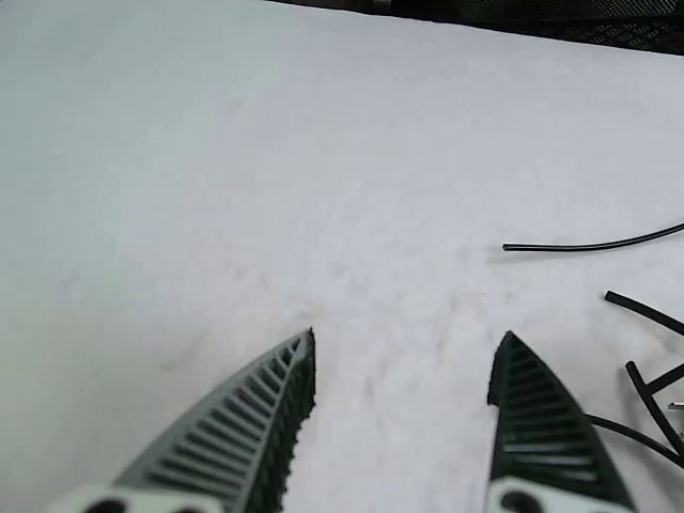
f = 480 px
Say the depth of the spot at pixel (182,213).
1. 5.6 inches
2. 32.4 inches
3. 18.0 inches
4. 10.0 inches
4. 10.0 inches
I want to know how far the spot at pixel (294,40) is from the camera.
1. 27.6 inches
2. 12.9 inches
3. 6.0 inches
2. 12.9 inches
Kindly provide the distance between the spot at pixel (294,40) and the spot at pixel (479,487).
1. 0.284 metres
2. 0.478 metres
1. 0.284 metres
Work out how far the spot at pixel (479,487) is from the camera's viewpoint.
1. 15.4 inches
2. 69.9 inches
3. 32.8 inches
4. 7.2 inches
4. 7.2 inches
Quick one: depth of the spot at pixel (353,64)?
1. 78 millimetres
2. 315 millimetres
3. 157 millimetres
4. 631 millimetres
2. 315 millimetres
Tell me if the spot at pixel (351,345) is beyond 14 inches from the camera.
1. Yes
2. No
2. No
